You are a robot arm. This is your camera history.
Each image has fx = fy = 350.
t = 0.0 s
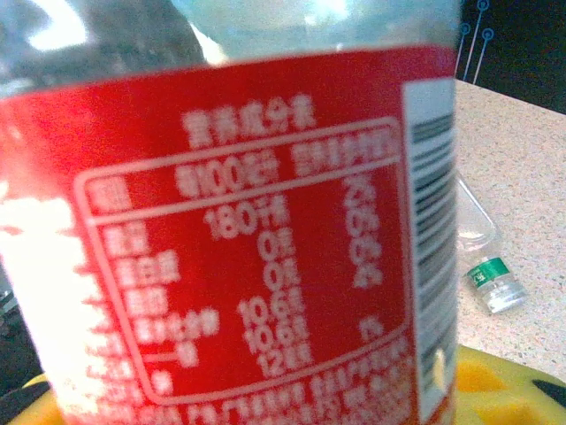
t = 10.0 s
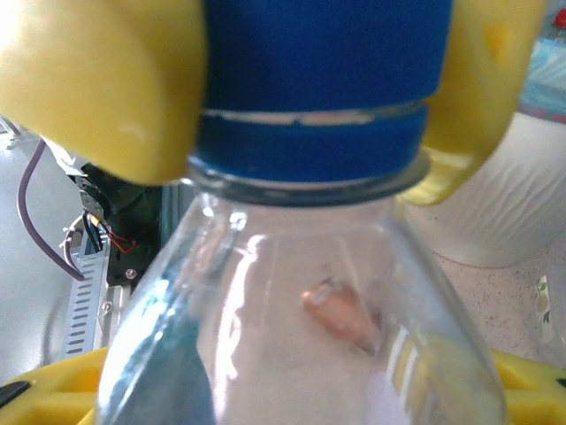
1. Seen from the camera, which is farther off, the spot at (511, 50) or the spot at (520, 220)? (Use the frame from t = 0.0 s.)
the spot at (511, 50)
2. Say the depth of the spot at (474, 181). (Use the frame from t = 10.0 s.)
approximately 35.6 cm
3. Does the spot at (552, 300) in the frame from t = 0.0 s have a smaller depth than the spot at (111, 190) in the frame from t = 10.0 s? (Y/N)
Y
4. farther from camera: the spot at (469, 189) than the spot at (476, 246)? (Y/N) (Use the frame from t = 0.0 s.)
Y
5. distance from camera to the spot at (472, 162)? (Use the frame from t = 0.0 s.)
approximately 49.1 cm
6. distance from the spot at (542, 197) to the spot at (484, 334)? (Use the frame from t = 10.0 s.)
approximately 17.7 cm
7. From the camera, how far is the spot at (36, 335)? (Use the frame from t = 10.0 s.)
approximately 44.0 cm
